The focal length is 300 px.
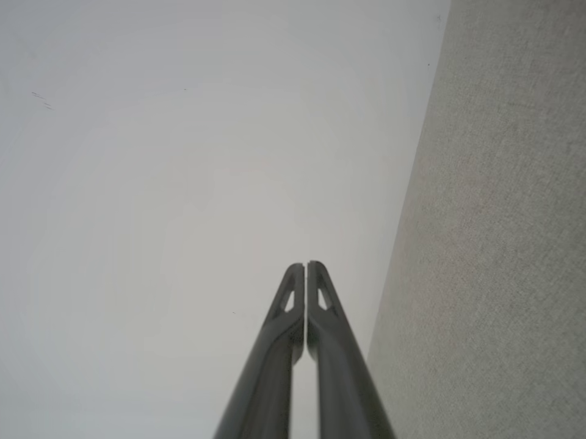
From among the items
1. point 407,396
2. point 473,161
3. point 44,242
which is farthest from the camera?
point 44,242

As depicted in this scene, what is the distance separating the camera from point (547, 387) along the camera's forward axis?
0.160 metres

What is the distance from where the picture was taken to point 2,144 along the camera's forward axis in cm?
46.8

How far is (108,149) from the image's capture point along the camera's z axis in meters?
0.474

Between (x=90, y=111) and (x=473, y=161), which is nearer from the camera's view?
(x=473, y=161)

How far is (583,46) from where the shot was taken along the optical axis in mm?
144

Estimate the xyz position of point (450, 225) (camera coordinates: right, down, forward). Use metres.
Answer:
(0.144, 0.006, 0.272)

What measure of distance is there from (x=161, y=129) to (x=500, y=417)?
0.513 metres

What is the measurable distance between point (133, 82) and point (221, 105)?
0.425 ft

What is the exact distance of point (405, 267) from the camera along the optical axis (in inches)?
15.41

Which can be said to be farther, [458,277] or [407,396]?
[407,396]

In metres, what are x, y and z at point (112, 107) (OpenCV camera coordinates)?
(-0.270, -0.167, 0.451)

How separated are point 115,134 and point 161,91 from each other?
0.329 ft

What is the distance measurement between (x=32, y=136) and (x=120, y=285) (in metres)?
0.284

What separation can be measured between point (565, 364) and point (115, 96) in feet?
1.856

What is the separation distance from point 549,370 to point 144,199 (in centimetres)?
53.6

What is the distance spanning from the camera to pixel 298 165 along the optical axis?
0.494 meters

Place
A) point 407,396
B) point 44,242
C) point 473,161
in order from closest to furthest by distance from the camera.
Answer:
point 473,161, point 407,396, point 44,242

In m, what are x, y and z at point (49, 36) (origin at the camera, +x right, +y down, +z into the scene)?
(-0.344, -0.260, 0.416)

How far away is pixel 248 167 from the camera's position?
1.618 ft

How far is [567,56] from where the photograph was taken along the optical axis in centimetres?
15.4

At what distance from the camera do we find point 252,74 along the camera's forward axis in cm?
44.4
